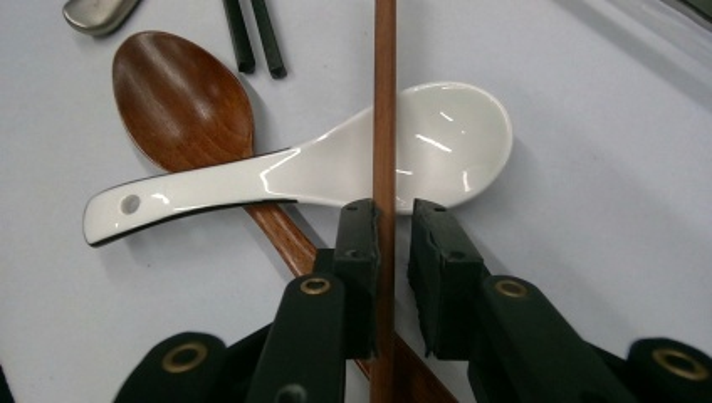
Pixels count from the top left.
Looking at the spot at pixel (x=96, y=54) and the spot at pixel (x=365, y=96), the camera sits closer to the spot at pixel (x=365, y=96).
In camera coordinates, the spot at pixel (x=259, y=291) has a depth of one hundred thirteen millimetres.
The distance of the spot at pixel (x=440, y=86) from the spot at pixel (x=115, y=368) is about one hundred thirty-two millimetres.
